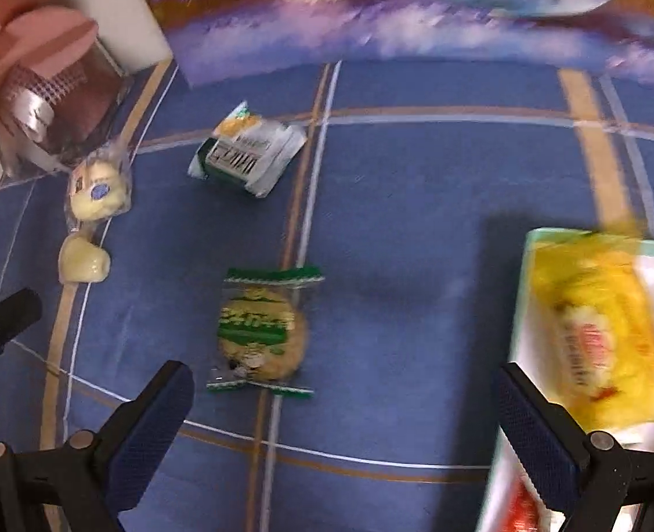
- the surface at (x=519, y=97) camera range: 8.6 inches.
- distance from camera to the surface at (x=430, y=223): 8.1 inches.
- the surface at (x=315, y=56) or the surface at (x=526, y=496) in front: The surface at (x=526, y=496).
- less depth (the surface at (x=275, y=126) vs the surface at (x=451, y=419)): The surface at (x=451, y=419).
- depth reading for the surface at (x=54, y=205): 13.2 inches.
